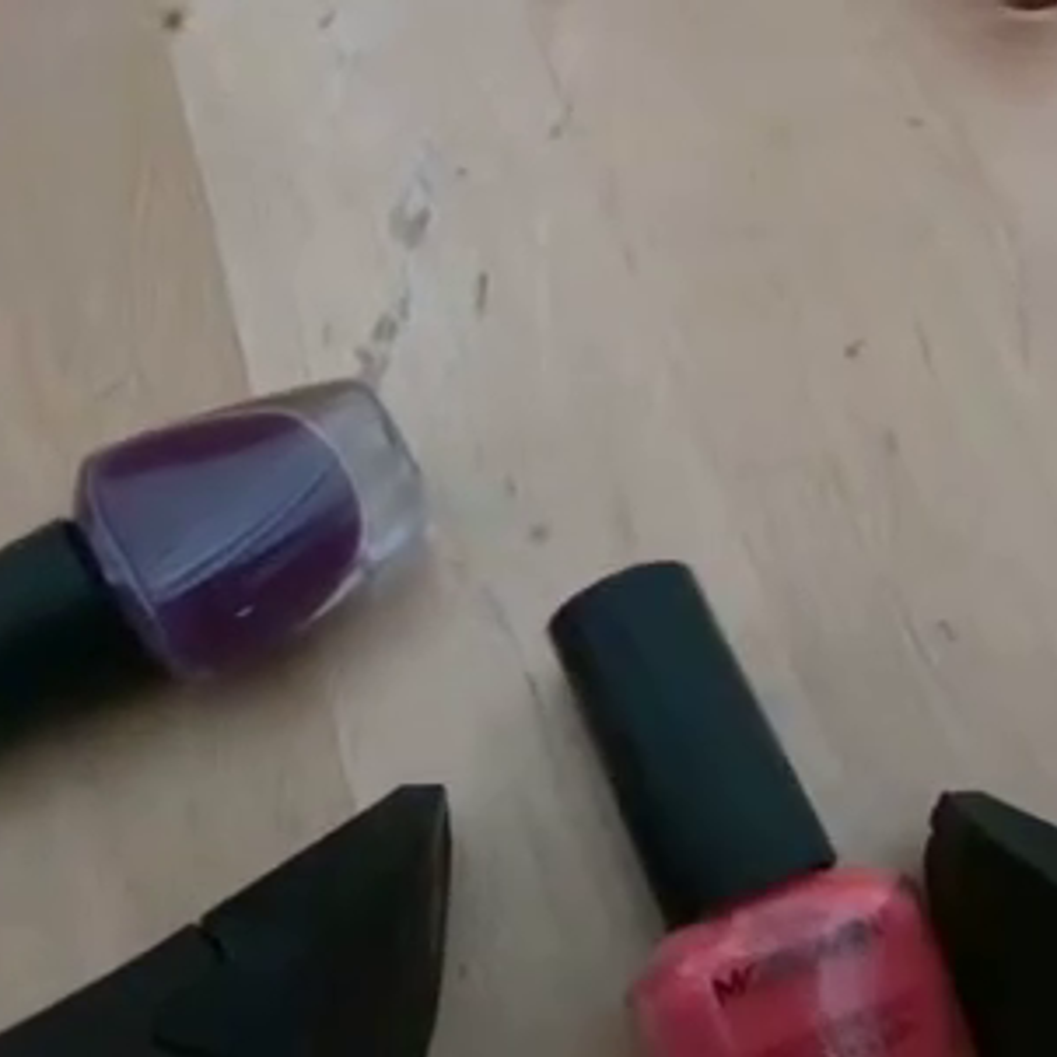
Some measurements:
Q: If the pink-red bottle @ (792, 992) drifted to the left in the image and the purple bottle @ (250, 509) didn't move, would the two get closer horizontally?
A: Yes
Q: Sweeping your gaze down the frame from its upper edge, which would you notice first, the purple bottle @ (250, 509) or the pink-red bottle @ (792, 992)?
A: The purple bottle
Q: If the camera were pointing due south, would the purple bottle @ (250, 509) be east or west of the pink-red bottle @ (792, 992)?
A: East
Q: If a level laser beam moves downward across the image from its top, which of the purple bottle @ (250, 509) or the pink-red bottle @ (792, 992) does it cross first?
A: The purple bottle
